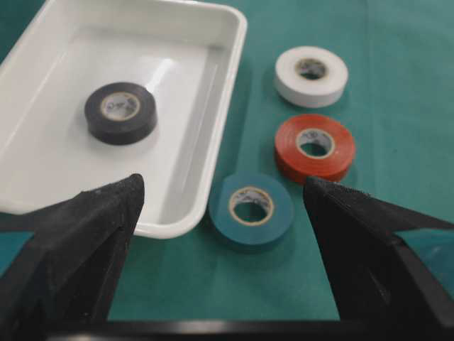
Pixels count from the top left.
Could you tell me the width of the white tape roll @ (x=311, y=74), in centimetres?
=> That'd be about 7.3 cm.
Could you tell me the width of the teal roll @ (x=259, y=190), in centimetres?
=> That'd be about 6.9 cm.
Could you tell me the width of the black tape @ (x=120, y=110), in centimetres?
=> That'd be about 6.4 cm.
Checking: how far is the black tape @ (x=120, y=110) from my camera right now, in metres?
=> Around 0.441 m.
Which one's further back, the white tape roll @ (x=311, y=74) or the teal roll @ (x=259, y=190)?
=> Probably the white tape roll.
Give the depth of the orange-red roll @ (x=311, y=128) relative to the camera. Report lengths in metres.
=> It's 0.424 m away.
